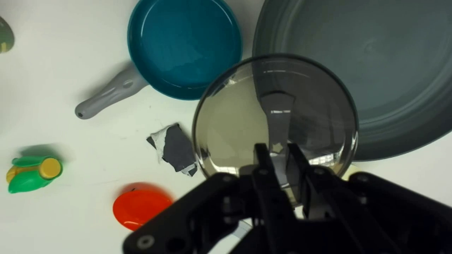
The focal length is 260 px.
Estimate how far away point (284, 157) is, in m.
0.167
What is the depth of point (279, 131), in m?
0.169
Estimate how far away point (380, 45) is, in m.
0.273
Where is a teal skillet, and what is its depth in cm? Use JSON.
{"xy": [185, 46], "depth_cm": 28.1}
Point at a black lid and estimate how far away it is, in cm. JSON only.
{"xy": [250, 116], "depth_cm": 17.5}
